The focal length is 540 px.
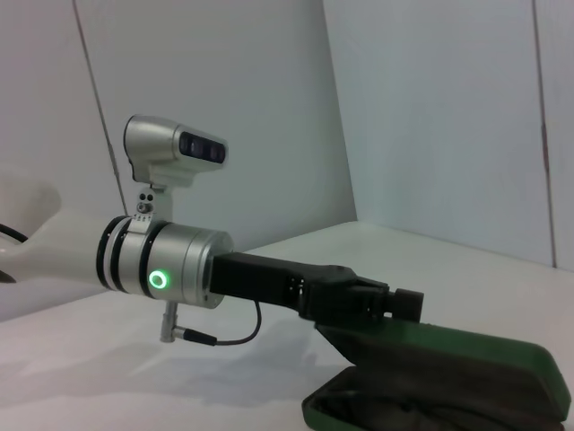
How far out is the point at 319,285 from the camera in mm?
347

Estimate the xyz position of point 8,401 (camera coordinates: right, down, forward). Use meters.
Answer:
(-0.257, 0.167, 0.494)

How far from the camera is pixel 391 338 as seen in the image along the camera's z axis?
342mm

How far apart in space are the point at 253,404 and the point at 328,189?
0.53m

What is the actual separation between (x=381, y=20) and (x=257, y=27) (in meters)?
0.19

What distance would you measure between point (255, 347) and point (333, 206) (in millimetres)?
441

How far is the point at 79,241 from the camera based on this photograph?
0.38 meters

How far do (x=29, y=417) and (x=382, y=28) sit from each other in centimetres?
59.5

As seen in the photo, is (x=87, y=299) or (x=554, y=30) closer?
(x=554, y=30)

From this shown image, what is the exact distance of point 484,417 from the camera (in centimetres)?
33.5

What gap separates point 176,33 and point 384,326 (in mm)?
556

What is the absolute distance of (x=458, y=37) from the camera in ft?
1.97

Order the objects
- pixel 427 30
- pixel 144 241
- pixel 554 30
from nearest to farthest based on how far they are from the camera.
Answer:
pixel 144 241 < pixel 554 30 < pixel 427 30

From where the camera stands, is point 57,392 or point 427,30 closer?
point 57,392

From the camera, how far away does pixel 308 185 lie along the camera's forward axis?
0.90m

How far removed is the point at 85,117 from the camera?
2.345 feet

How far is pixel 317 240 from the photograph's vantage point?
857mm

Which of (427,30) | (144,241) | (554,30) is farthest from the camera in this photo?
(427,30)

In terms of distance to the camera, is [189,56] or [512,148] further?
[189,56]

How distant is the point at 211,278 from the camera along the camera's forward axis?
375 mm

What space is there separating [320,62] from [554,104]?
1.412 ft

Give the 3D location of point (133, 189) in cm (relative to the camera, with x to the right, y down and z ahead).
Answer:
(-22.3, -3.8, 76.0)

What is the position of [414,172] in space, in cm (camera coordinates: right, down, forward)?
(16.6, -6.0, 74.3)
